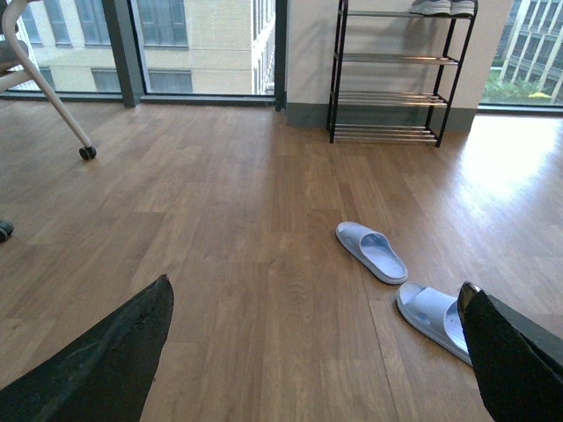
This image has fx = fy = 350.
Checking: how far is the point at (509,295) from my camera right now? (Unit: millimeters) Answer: Approx. 786 mm.
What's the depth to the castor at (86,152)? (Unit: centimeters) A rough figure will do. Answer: Approx. 130 cm.
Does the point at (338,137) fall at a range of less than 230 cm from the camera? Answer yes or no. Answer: Yes.
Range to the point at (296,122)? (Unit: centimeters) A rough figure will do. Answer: Approx. 161 cm.
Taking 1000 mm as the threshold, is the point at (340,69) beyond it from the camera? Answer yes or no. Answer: Yes.
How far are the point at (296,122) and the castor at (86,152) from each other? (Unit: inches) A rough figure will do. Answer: Approx. 35 in.
